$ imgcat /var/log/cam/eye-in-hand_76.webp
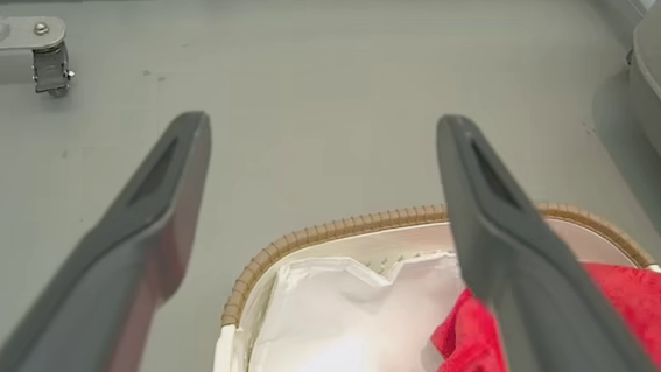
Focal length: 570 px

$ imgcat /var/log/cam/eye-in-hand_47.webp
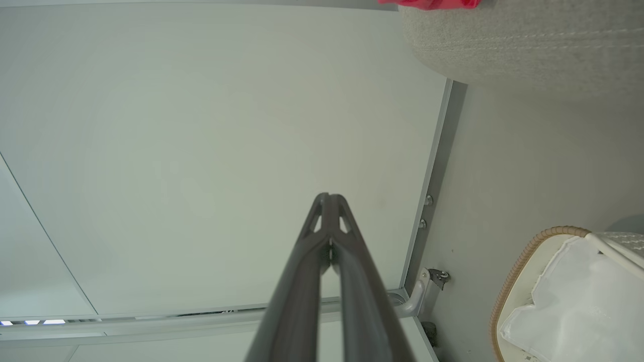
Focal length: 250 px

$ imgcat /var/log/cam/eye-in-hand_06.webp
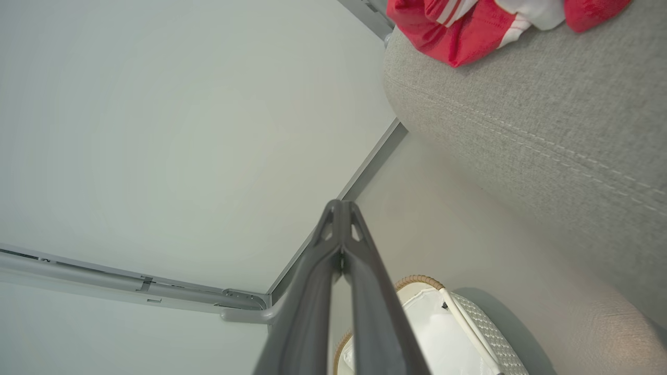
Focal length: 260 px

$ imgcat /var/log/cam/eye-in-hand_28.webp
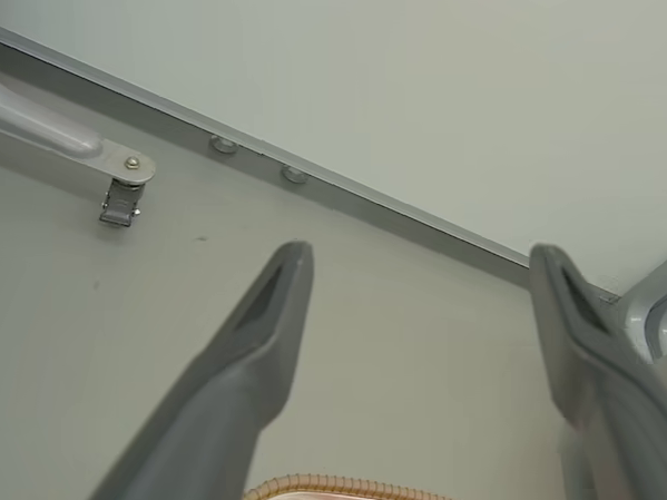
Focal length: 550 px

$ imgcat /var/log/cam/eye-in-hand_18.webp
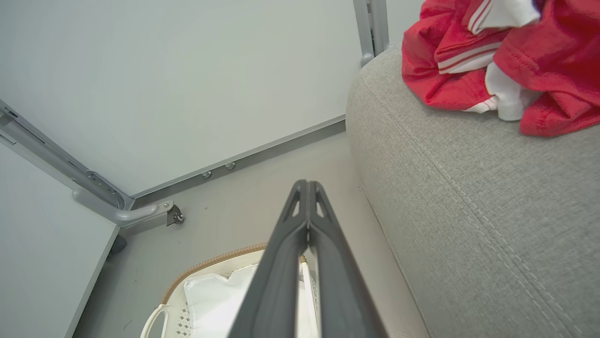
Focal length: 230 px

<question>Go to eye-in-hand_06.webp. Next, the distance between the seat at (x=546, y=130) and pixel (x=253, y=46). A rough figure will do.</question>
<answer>57 cm</answer>
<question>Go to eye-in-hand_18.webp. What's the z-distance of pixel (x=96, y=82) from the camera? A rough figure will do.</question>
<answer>58 cm</answer>
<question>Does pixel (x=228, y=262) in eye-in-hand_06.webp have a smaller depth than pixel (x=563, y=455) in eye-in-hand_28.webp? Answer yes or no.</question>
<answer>no</answer>
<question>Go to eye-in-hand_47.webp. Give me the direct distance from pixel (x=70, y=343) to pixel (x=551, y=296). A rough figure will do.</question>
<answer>139 cm</answer>
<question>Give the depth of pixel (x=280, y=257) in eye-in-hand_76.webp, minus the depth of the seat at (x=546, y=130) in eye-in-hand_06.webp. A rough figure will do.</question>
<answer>22 cm</answer>
